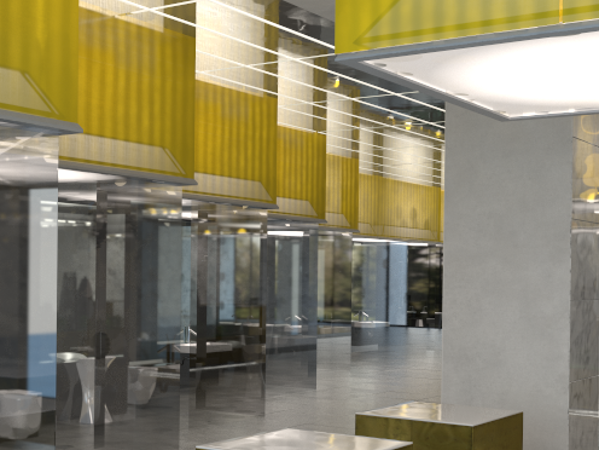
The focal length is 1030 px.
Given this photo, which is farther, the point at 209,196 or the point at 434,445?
the point at 209,196

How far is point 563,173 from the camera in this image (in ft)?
44.2

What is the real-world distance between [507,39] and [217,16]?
6950mm

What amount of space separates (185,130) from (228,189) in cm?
386

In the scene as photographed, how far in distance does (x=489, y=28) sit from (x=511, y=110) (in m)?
3.07

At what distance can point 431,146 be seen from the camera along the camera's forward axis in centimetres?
2704

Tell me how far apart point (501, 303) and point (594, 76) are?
19.0 feet

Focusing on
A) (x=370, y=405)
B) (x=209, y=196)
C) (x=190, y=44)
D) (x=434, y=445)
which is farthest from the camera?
(x=370, y=405)

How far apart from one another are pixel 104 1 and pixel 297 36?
10.2ft

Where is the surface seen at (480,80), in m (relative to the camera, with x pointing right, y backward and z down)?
(1.37, -8.44, -1.11)

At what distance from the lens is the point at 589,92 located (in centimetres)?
905

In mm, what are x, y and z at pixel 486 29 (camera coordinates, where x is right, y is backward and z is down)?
(1163, -6976, -1240)

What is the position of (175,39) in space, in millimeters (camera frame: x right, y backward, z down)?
(-1689, -14061, -2514)

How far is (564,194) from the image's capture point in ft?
44.1

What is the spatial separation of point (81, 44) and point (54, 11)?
3572mm

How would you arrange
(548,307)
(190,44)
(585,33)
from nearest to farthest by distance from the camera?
(585,33), (548,307), (190,44)

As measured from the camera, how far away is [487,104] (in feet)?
31.5

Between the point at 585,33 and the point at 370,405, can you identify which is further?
the point at 370,405

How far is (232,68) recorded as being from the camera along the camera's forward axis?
16624 mm

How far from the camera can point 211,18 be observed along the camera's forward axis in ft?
44.0

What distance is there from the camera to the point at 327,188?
27.9m

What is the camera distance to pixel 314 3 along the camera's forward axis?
1071 cm

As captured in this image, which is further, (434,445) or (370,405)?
(370,405)
